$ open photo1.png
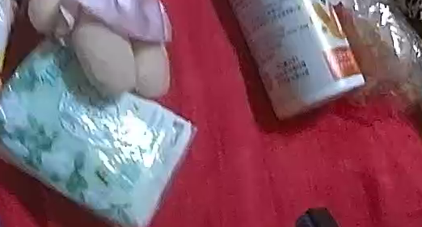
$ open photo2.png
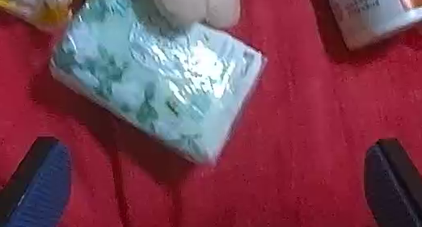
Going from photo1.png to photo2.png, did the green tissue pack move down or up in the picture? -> up
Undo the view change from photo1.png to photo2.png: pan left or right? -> right
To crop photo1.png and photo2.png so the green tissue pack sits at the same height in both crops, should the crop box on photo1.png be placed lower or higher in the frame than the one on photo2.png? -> lower
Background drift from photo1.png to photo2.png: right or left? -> right
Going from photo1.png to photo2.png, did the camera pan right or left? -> left
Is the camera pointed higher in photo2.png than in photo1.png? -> no
